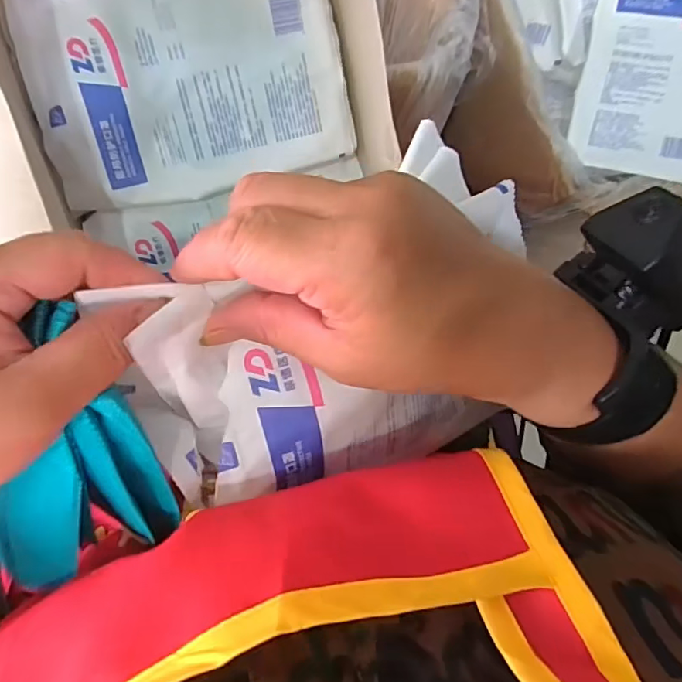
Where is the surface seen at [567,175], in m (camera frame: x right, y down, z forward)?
(0.200, -0.149, 0.482)

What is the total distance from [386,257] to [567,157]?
15.72 inches

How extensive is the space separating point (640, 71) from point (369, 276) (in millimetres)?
494

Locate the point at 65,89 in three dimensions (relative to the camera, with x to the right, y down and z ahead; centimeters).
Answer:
(-16.4, -14.9, 28.8)

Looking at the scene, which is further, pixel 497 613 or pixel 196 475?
pixel 196 475

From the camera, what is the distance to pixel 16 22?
0.904 ft

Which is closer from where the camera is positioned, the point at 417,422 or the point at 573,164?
the point at 417,422

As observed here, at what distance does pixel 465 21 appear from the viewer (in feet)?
1.535

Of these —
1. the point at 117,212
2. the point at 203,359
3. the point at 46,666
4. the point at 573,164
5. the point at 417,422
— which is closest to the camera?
the point at 46,666

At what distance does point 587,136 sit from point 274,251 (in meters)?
0.464

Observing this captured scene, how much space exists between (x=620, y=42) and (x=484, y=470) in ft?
1.605

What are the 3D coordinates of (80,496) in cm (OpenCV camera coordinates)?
(-9.9, 5.8, 18.8)

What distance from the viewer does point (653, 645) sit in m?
0.166

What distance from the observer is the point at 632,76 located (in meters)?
0.500

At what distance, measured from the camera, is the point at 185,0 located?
0.296 metres

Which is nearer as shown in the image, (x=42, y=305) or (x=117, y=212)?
(x=42, y=305)

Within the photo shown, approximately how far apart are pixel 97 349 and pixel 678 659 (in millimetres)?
203

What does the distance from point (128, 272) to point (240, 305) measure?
0.141 feet

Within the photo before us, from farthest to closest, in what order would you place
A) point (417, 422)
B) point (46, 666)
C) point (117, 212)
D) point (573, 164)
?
1. point (573, 164)
2. point (117, 212)
3. point (417, 422)
4. point (46, 666)

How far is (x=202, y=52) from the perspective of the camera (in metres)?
0.310

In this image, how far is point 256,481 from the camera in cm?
21.5

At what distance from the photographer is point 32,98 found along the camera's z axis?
0.943ft

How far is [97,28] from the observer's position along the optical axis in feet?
0.945
